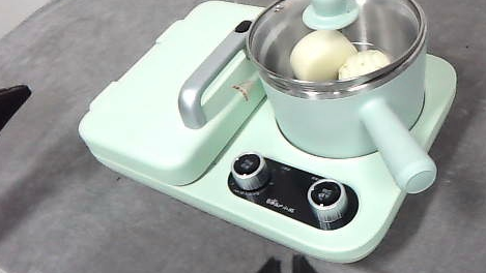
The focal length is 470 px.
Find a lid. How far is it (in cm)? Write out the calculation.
Pixel: (384, 20)
Endpoints: (248, 38), (425, 38)
Size in pixels = 425 - 248 = 177 px
Actual size ≈ 15.5 cm
Distance = focal length · actual size / size in pixels = 470 · 15.5 / 177 = 41.2 cm
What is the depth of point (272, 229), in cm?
41.5
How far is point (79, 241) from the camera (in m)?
0.523
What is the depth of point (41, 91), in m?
0.727
